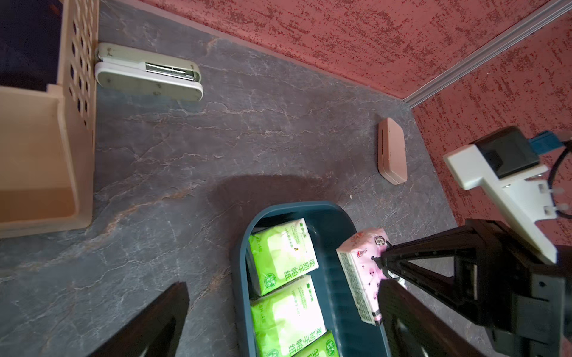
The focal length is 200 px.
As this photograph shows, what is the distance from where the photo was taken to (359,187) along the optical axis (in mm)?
409

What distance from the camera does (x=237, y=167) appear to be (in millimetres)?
278

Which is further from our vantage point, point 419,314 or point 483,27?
point 483,27

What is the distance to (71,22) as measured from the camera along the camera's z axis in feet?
0.499

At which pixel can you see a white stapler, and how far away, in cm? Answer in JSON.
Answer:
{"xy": [149, 72], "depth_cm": 22.7}

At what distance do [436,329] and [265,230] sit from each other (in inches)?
6.30

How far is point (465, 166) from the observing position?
6.17 inches

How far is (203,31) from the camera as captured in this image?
323mm

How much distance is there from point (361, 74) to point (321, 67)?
0.465 feet

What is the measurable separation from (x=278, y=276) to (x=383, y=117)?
1.746 ft

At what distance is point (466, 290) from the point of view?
0.167 metres

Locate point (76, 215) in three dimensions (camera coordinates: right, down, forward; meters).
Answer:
(-0.149, 0.026, 0.145)

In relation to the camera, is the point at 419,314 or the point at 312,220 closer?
the point at 419,314

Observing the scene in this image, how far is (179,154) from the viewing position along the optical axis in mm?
242

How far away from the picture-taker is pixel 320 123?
0.410 meters

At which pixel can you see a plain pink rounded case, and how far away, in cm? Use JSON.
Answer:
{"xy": [391, 151], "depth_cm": 47.1}

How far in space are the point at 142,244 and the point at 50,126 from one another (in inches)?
4.48

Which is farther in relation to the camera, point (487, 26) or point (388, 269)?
point (487, 26)

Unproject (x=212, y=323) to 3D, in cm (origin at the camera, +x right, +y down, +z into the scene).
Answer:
(-7.3, 14.1, 20.7)
